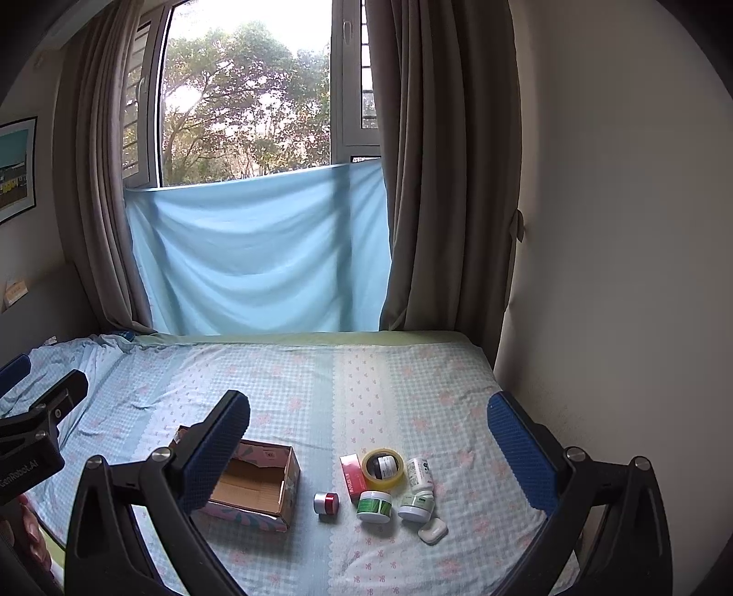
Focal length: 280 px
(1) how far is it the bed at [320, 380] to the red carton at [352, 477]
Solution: 360 millimeters.
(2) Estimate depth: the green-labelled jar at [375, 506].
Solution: 450 millimeters.
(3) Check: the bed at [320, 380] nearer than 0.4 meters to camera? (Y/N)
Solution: N.
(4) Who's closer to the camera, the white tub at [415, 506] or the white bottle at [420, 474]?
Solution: The white tub.
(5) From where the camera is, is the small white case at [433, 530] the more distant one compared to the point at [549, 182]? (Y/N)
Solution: N.
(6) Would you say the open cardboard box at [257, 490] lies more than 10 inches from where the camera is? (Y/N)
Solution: Y.
